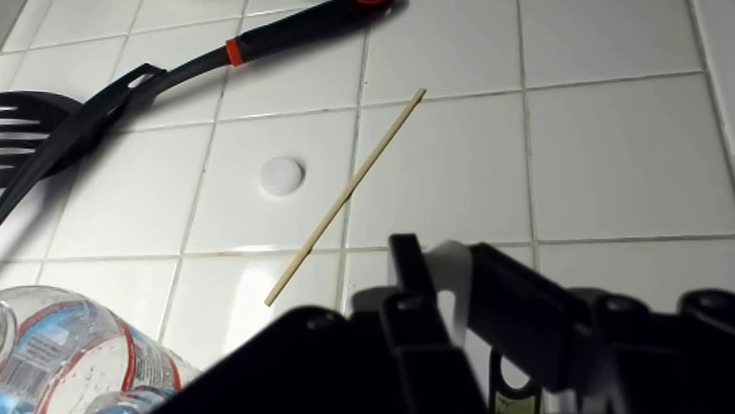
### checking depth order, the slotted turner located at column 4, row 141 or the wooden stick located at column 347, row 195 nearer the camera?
wooden stick

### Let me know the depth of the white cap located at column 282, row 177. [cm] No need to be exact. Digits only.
42

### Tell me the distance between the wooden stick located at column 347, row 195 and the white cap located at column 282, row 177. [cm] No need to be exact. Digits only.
5

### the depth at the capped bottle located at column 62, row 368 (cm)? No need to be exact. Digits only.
20

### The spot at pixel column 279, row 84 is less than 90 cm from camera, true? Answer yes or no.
yes

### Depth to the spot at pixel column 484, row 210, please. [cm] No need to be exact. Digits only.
38

